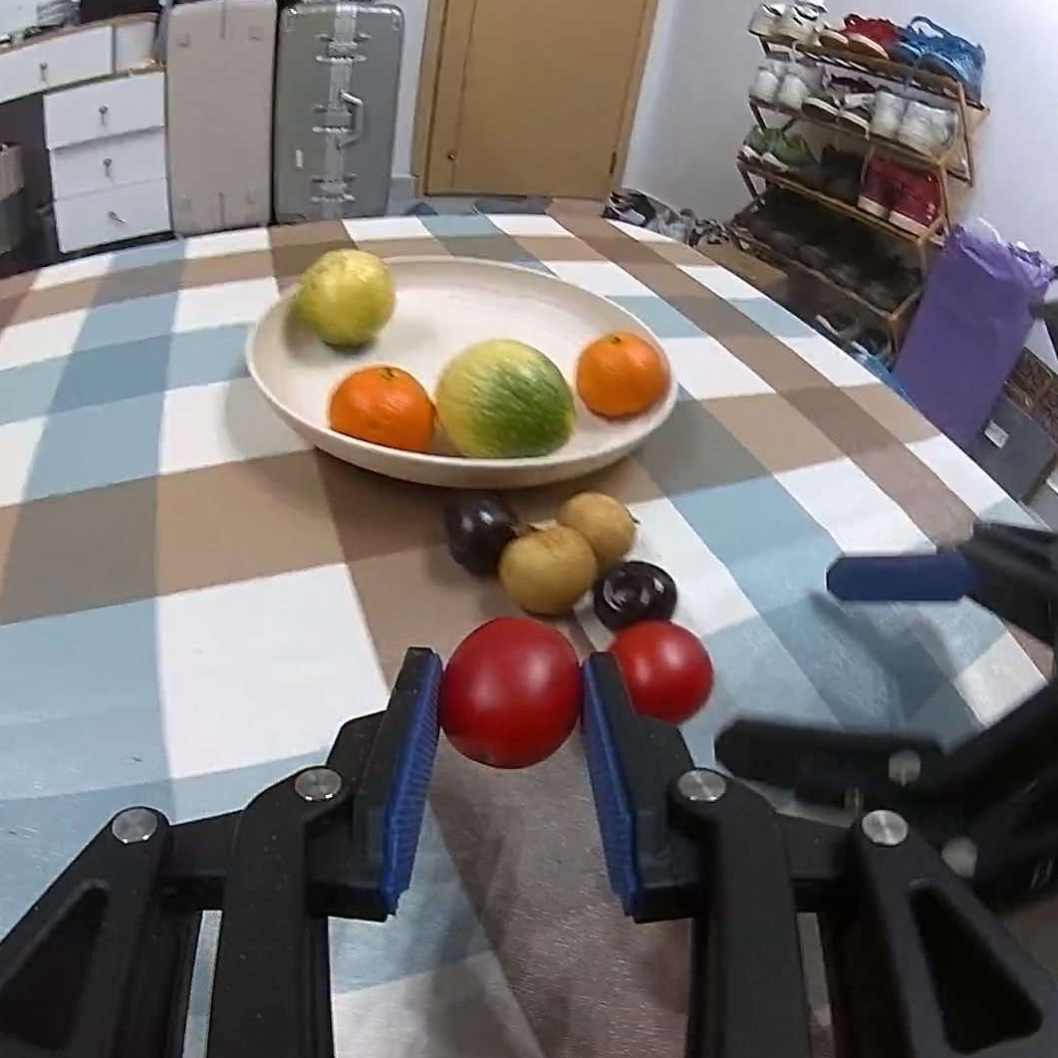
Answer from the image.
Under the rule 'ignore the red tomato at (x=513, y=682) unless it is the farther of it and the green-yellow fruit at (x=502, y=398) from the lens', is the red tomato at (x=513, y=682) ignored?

yes

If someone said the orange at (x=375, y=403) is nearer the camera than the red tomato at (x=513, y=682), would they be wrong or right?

wrong

